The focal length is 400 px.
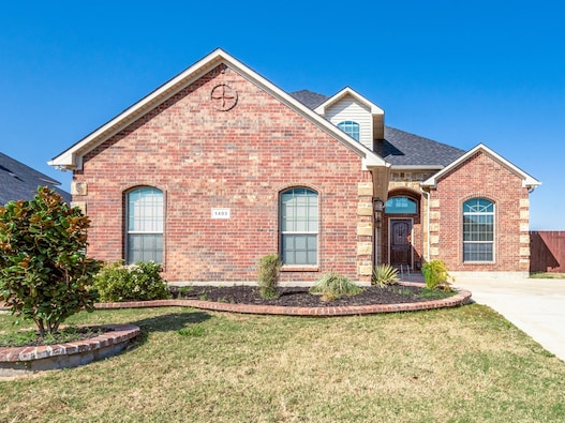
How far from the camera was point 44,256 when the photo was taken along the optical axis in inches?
220

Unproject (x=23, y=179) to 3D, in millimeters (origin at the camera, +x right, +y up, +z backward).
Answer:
(-13819, 1714, -22207)

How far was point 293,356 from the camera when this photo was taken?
560 cm

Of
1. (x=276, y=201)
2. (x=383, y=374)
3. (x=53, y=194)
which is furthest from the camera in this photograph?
(x=276, y=201)

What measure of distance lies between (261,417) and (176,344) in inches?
102

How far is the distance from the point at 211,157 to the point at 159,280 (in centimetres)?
356

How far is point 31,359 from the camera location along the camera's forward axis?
506 centimetres

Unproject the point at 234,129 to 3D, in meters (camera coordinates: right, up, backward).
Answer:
(-1.30, 2.25, -11.06)

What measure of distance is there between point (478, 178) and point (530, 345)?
1161 centimetres

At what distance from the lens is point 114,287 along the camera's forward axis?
355 inches

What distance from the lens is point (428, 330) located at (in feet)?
22.5

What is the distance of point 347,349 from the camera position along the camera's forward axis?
5.84 m

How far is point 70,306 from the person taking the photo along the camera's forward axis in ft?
19.0

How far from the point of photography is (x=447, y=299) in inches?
347

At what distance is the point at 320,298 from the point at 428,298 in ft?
8.16

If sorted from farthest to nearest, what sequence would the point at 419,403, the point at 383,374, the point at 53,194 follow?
the point at 53,194, the point at 383,374, the point at 419,403

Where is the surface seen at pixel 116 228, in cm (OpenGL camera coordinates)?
(-445, -46, -1103)

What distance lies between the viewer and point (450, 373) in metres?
4.98

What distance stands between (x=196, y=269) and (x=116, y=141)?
4081mm

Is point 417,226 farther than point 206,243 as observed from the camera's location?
Yes

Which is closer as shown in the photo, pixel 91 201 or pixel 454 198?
pixel 91 201

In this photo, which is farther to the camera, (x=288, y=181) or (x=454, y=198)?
(x=454, y=198)

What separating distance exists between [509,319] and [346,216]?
4.49 metres
